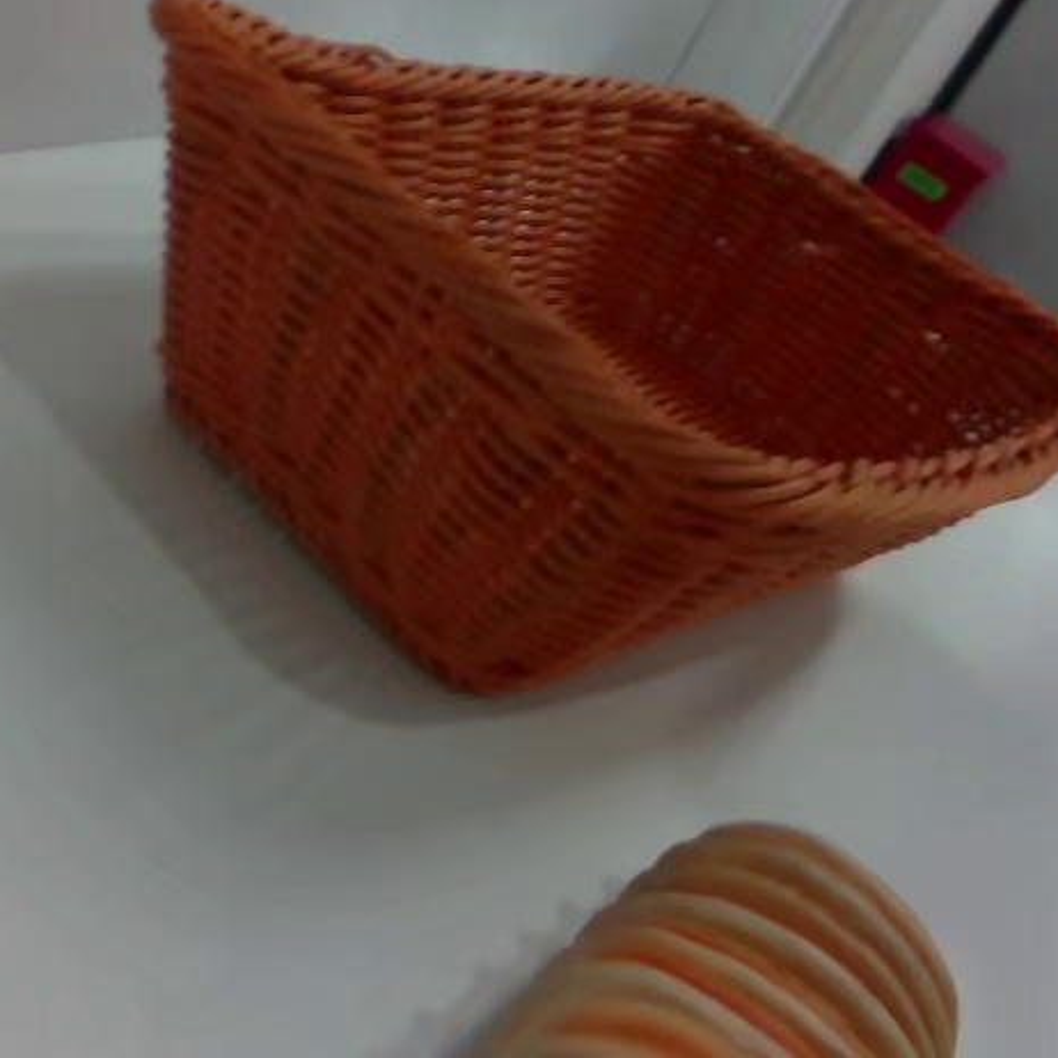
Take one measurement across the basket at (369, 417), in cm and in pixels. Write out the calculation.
True size: about 21.8 cm
Edge pixels: (166, 310), (1042, 482)
Size in the image = sqrt((1042 - 166)^2 + (482 - 310)^2) = 893 px
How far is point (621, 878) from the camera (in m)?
0.30
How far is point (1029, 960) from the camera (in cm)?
33.6
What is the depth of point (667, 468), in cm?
24.5
